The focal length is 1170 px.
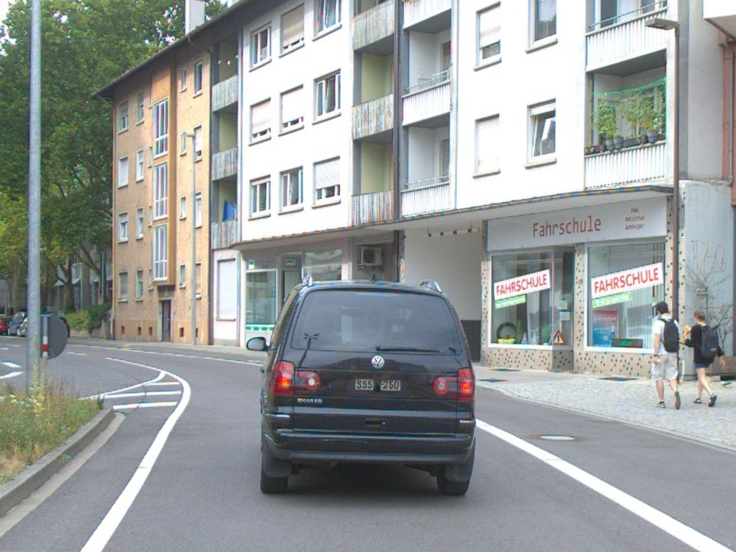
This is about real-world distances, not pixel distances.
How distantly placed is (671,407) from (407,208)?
17523 millimetres

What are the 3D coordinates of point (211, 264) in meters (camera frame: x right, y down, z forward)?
(-6.62, -0.45, 50.62)

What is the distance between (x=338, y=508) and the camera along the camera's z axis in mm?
8684

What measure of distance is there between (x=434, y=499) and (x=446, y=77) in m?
27.7

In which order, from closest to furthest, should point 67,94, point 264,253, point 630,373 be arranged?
point 630,373 < point 264,253 < point 67,94

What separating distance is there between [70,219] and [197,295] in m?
18.7

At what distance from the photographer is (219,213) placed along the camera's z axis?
5061 centimetres

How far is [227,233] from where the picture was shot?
48930mm

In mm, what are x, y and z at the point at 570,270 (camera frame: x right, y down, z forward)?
(5129, -127, 29469)

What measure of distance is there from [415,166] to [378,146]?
136 inches

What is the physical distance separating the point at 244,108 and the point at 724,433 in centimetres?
3479

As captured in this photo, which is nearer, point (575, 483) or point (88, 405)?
point (575, 483)

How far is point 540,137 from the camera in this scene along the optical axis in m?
29.9

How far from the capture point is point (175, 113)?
5500 cm

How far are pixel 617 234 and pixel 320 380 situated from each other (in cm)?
1877

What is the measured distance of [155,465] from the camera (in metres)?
10.8

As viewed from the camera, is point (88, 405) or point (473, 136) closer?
point (88, 405)

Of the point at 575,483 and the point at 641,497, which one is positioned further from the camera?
the point at 575,483

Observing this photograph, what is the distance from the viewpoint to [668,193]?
81.5ft

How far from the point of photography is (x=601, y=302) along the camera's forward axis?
88.5 feet

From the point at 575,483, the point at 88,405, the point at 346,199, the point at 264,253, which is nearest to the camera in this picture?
the point at 575,483

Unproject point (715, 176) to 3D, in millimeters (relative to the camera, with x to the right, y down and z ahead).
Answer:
(7457, -2034, 24859)

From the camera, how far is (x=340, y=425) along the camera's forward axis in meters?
8.67
